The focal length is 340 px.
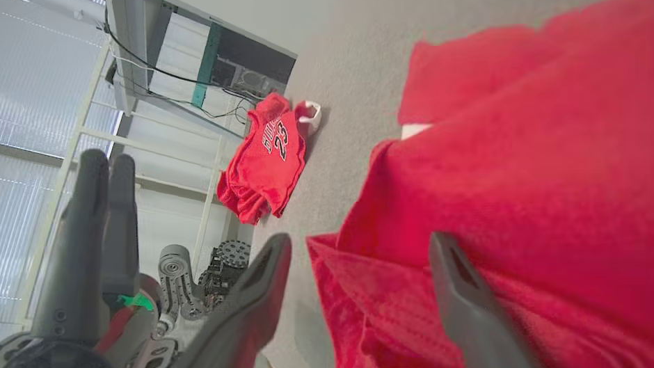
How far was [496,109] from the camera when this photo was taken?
90 millimetres

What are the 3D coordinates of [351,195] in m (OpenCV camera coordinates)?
(0.016, 0.008, 0.224)

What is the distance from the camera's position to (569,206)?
7.3 cm

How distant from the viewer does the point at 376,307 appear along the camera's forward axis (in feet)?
0.388

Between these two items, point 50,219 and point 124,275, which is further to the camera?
point 50,219

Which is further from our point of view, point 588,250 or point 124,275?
point 124,275

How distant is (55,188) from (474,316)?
104.24 inches

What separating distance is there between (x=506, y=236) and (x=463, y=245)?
0.051ft

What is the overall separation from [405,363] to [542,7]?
0.135 metres

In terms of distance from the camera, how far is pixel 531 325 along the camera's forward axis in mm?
72

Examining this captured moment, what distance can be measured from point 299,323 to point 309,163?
0.451 feet

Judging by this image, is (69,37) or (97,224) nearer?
(97,224)

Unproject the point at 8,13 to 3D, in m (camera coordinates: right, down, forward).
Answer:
(-1.870, -1.002, 2.070)

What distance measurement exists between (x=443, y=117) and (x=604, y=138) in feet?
0.196

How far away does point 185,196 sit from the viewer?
2424 mm

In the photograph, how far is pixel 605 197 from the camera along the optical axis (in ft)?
0.218

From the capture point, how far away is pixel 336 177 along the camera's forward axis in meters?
0.252

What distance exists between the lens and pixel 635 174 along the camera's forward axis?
63 mm

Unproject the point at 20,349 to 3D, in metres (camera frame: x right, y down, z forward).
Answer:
(-0.118, 0.064, 0.137)

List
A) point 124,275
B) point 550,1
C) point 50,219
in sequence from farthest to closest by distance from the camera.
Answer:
point 50,219, point 124,275, point 550,1

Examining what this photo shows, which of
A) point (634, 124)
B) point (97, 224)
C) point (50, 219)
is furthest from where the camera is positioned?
point (50, 219)

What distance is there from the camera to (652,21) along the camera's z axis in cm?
6.6

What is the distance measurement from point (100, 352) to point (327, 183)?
0.550 feet
